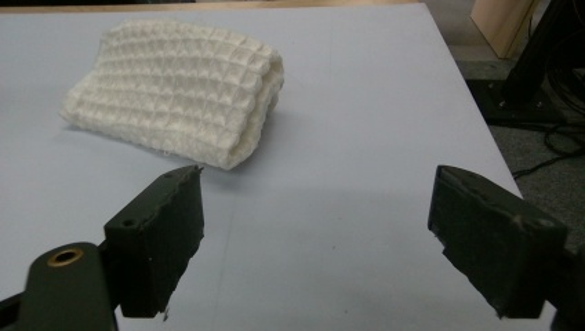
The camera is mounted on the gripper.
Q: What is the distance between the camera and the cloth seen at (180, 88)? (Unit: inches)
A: 7.4 in
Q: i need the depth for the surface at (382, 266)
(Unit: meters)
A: 0.135 m
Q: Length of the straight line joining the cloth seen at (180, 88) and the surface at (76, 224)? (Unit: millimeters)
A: 97 mm
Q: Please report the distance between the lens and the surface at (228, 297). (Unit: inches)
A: 5.2 in
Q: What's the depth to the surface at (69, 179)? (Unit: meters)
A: 0.189 m
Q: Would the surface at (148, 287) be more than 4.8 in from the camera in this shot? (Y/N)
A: N
